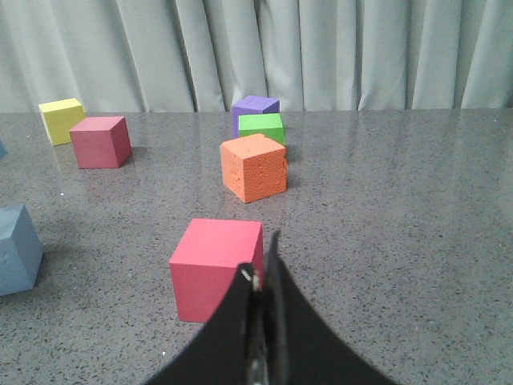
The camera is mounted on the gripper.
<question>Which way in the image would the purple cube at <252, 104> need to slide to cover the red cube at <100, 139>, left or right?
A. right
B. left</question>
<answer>B</answer>
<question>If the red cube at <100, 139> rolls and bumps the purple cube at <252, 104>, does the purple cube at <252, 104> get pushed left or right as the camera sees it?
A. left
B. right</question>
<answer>B</answer>
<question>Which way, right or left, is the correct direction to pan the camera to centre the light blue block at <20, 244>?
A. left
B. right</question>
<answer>A</answer>
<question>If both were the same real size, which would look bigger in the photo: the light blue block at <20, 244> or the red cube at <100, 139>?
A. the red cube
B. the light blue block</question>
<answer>B</answer>
